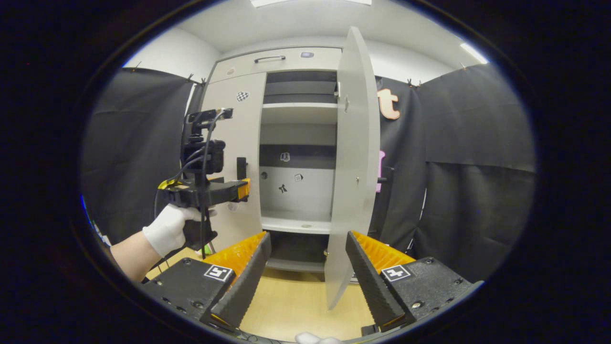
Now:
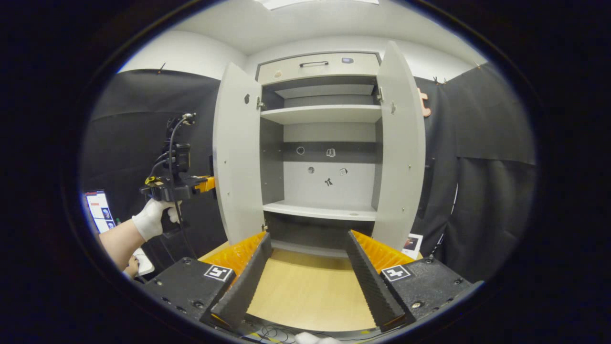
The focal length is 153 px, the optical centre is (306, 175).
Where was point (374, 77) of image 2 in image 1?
[334, 73]
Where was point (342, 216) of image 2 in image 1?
[293, 228]
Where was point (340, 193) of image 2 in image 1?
[294, 201]
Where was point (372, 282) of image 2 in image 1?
on the gripper
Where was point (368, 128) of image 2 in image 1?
[327, 130]
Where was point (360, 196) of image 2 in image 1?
[317, 204]
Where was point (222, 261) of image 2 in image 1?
on the gripper
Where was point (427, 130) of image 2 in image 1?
[395, 133]
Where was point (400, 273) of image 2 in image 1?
on the gripper
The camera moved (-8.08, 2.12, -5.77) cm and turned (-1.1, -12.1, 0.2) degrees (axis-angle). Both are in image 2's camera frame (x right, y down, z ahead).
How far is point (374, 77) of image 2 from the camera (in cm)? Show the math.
In image 1: (334, 73)
Lens distortion: too large to triangulate
Depth by eye ≈ 42.4 cm
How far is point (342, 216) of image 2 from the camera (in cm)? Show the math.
In image 1: (293, 228)
Lens distortion: too large to triangulate
Depth by eye ≈ 55.8 cm
